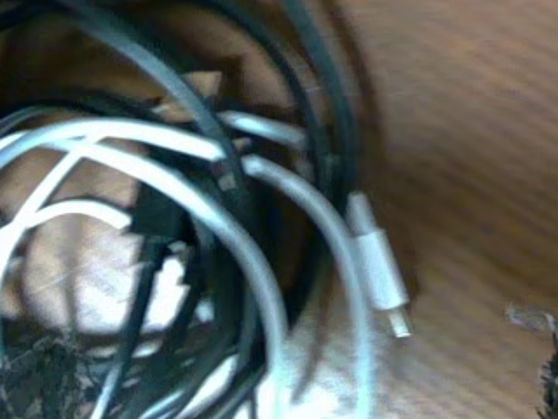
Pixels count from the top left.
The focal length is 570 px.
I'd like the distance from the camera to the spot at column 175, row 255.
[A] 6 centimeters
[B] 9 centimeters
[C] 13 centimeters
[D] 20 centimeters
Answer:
[C] 13 centimeters
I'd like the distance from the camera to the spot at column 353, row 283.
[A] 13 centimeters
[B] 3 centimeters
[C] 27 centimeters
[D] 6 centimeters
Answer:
[A] 13 centimeters
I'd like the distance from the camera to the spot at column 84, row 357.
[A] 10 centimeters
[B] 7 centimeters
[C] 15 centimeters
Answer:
[C] 15 centimeters
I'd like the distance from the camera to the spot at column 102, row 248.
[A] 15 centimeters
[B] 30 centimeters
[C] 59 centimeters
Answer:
[A] 15 centimeters
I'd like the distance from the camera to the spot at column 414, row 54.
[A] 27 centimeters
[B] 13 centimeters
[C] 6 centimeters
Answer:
[B] 13 centimeters
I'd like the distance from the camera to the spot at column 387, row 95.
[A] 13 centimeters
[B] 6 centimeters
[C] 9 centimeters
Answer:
[A] 13 centimeters
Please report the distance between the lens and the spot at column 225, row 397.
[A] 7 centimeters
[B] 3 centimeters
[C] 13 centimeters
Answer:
[C] 13 centimeters
